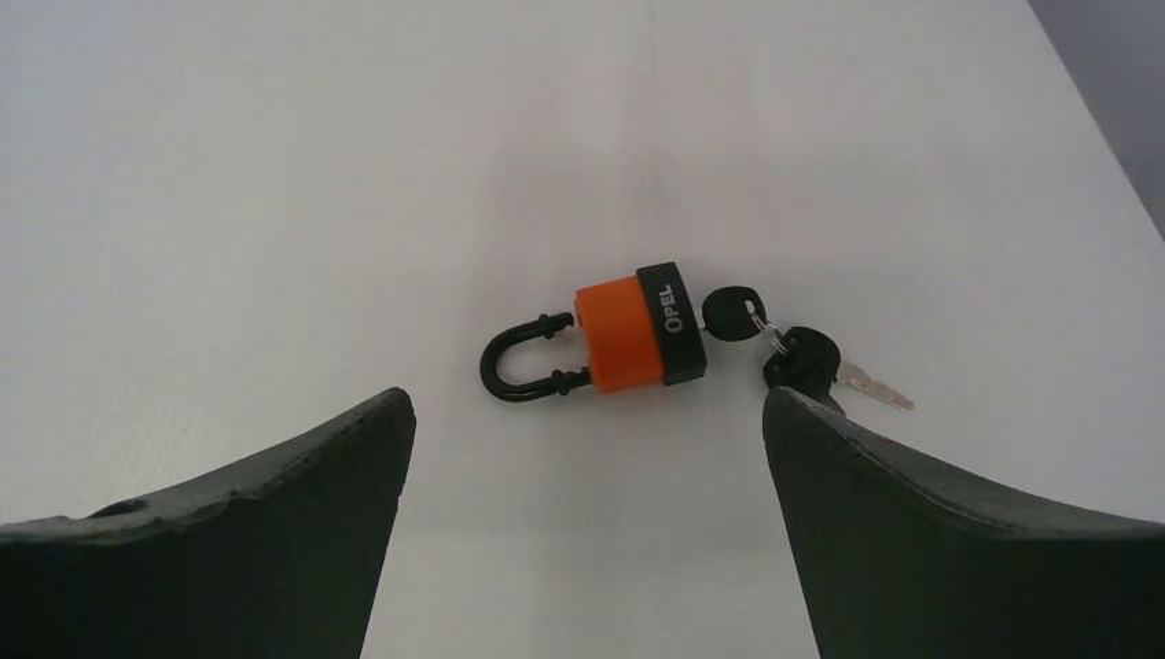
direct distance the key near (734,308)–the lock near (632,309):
4.1 cm.
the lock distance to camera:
22.3 cm.
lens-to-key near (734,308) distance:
23.0 cm.
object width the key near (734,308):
2.5 cm.
